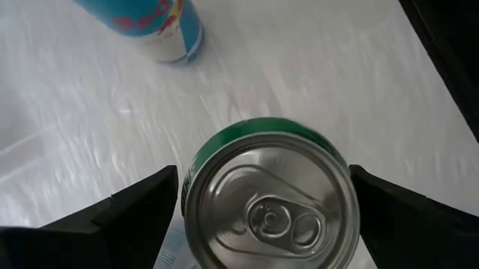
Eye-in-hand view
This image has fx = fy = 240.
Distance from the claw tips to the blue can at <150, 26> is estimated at 4.0 inches.
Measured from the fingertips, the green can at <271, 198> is 1.2 inches away.
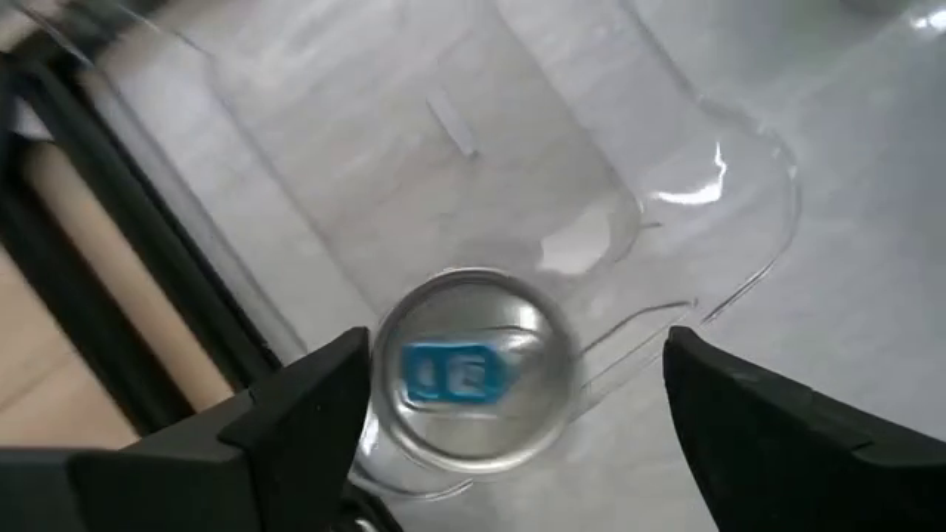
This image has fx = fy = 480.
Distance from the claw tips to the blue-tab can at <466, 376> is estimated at 5.6 inches.
